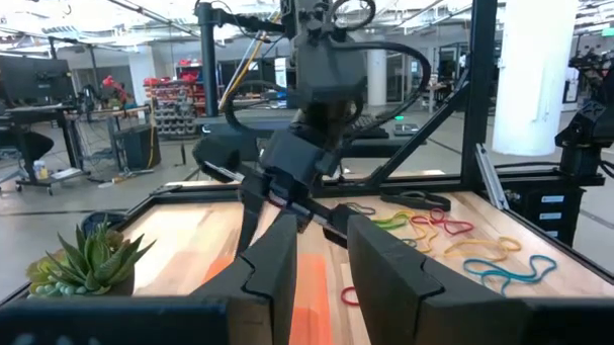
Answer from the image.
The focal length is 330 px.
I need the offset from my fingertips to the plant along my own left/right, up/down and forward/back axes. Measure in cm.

Left by 22.4 cm, down by 14.8 cm, forward by 17.4 cm

